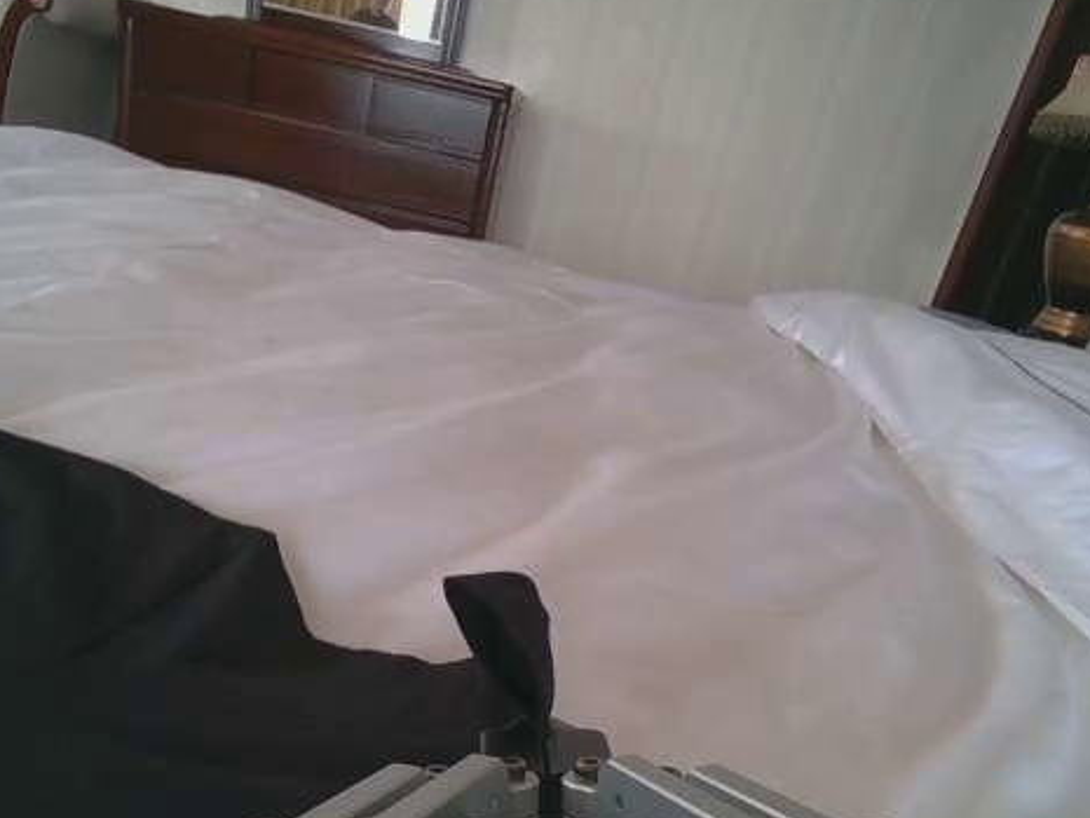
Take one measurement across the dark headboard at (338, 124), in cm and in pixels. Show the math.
Real size ≈ 113.6 cm
Opposite edges: (124, 70), (499, 166)
Size in the image = sqrt((499 - 124)^2 + (166 - 70)^2) = 387 px
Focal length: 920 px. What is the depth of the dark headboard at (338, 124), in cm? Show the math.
Distance = focal length * real size / size in the image = 920 * 113.6 / 387 = 270.1 cm
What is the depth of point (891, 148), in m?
3.046
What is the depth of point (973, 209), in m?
3.030
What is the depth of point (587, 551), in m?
0.427
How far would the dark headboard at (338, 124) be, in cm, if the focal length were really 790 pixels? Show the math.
Distance = focal length * real size / size in the image = 790 * 113.6 / 387 = 231.9 cm
